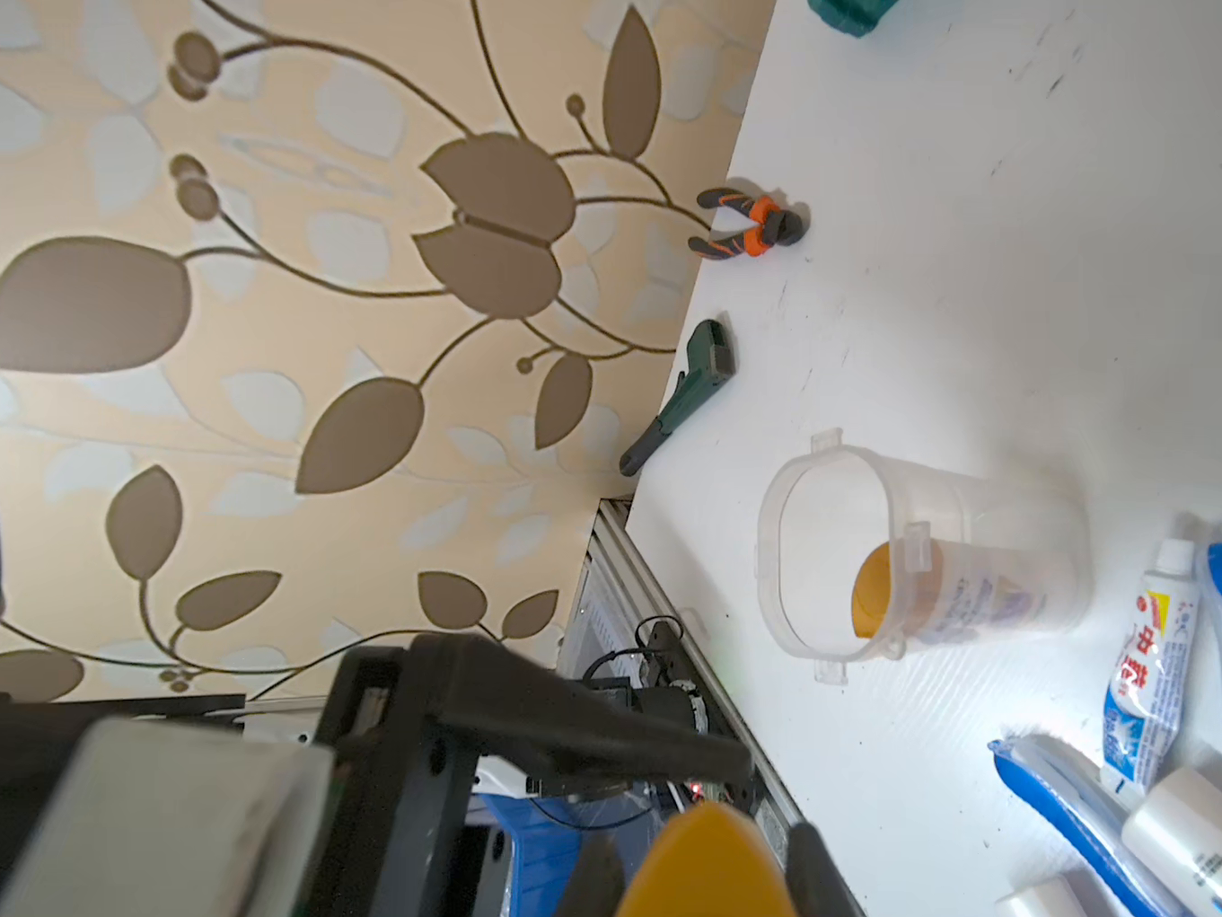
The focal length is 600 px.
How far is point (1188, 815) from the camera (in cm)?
22.8
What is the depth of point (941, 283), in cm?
34.1
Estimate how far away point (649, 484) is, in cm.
62.3
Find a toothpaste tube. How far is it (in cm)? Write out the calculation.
Location: (1146, 692)
Opposite edges: (1128, 792), (1172, 539)
Size in the image = sqrt((1172 - 1128)^2 + (792 - 539)^2) = 257 px
Physical size: about 10.0 cm
Depth = focal length * physical size / size in the image = 600 * 10.0 / 257 = 23.3 cm
